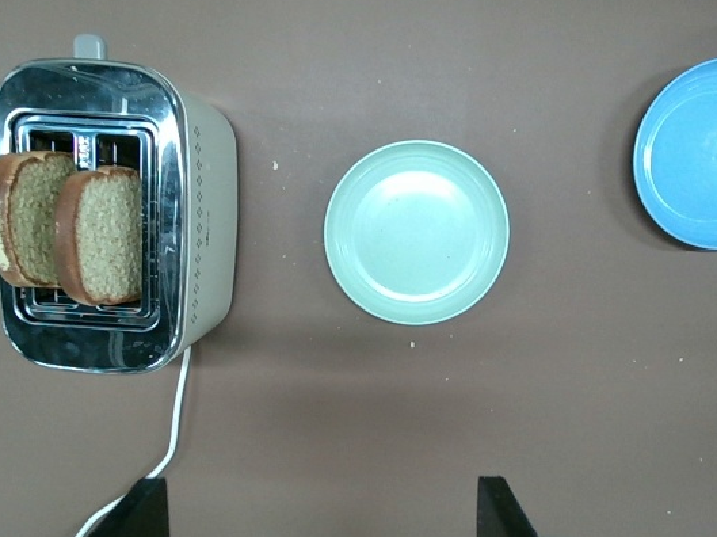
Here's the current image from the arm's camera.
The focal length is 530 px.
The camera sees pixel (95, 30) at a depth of 573mm.
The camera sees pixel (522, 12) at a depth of 564mm.
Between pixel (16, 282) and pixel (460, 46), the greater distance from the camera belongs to pixel (460, 46).
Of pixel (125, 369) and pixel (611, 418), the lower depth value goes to pixel (125, 369).
